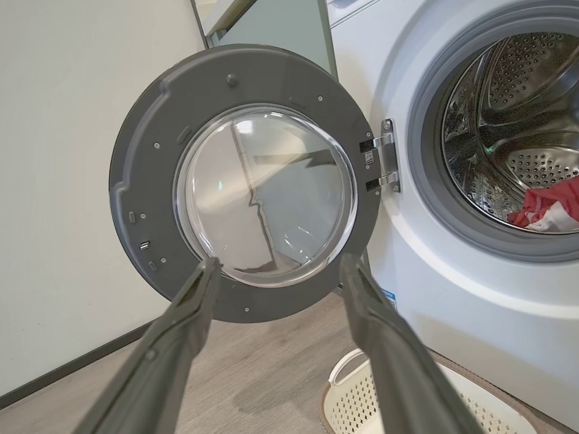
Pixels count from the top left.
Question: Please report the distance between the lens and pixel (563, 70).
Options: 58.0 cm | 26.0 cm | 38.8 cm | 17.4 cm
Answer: 58.0 cm

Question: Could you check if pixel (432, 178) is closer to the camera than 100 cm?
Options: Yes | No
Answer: Yes

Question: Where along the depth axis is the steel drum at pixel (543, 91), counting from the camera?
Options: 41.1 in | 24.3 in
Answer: 24.3 in

